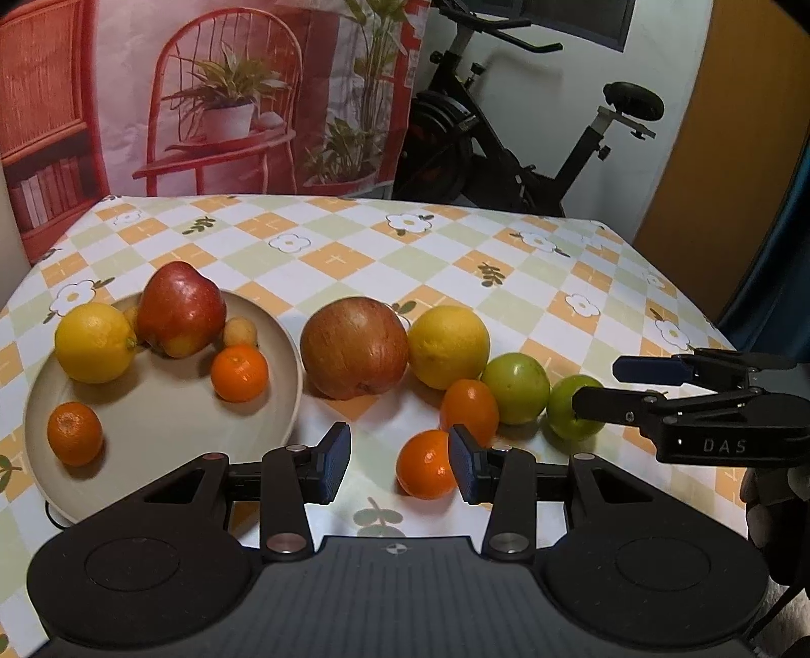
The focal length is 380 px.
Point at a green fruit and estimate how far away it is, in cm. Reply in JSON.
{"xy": [519, 384], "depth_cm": 22.1}
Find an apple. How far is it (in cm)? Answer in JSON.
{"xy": [181, 309], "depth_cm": 20.4}
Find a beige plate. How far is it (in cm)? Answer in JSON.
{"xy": [161, 414], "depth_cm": 19.9}
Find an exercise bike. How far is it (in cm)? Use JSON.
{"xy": [434, 170], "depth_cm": 134.6}
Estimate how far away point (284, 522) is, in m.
0.066
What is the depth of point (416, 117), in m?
1.252
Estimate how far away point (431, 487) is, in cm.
17.8
